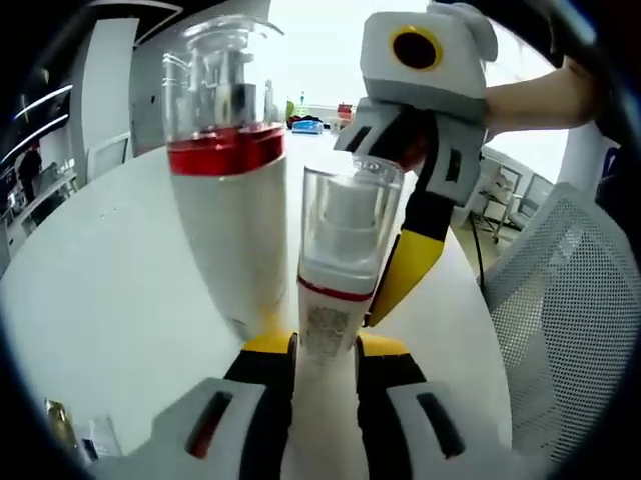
[request] How far does pixel [338, 121] lie from the point of view of this shot (cm)? Number only.
[reply] 109.1
[request] I'd like the distance from the camera to pixel [327, 106]. Give it in cm. Number only.
[reply] 192.9
[request] Which of the two, pixel [264, 304] or pixel [238, 118], is further from the camera?
[reply] pixel [264, 304]
[request] Straight-line distance, pixel [372, 73] to pixel [327, 106] (cm)? Number only.
[reply] 225.8
[request] I need the actual distance from pixel [238, 118] to pixel [332, 128], not the on-screen one. Give it in cm. Number only.
[reply] 122.6
[request] Let me know the depth of pixel [372, 73]. Give it in cm. Number only.
[reply] 9.6
[request] If I'm looking through this camera, how far away is pixel [494, 194] (cm)? Number only.
[reply] 177.9
[request] Would pixel [332, 128] be more than 60 cm from the camera in this shot? (yes/no)
[reply] Yes.
